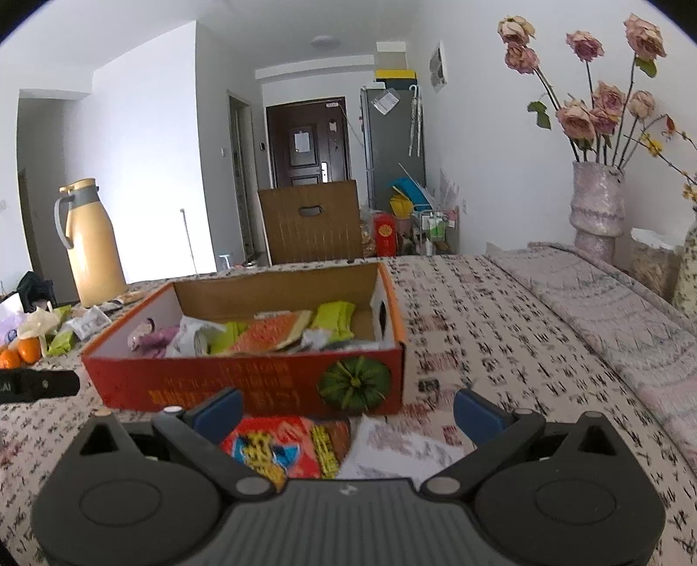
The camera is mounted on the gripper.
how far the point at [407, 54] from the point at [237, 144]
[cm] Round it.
~224 centimeters.

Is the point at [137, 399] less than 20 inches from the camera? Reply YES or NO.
YES.

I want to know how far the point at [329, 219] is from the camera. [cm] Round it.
~123 centimeters.

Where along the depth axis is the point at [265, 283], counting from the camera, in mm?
~454 millimeters.

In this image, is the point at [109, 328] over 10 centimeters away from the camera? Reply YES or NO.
YES.

